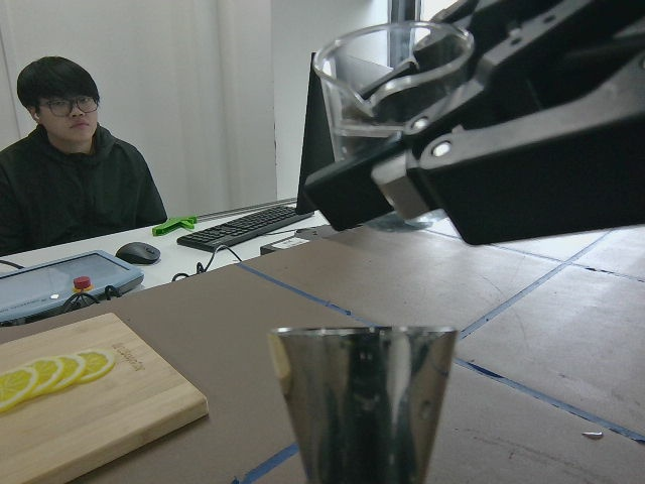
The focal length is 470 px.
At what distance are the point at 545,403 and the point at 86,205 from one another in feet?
4.741

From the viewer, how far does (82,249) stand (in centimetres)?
120.0

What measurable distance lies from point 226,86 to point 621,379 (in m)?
2.419

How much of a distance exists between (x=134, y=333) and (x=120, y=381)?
0.328ft

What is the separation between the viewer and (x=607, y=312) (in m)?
0.618

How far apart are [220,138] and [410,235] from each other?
1952mm

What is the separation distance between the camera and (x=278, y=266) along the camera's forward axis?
784mm

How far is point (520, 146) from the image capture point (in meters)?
0.096

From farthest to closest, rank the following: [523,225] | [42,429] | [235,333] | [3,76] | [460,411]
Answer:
[3,76] → [235,333] → [460,411] → [42,429] → [523,225]

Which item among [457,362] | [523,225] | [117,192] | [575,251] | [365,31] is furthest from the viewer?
[117,192]

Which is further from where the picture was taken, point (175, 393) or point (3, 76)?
point (3, 76)

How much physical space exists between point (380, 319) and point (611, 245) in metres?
0.561

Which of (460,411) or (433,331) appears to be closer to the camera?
(433,331)

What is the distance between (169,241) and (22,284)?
39.9 cm

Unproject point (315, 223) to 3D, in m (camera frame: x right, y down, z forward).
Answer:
(-0.021, -0.064, 1.419)

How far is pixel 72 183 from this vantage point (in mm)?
1456

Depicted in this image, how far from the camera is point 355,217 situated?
0.501 feet

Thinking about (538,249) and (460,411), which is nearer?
(460,411)

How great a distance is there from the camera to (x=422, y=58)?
148 mm

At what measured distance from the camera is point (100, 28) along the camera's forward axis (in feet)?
7.639

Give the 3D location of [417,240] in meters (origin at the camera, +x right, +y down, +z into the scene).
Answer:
(0.186, -0.008, 0.923)

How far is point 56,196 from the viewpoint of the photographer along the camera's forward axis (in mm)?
1437

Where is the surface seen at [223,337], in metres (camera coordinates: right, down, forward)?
(-0.119, 0.111, 0.559)
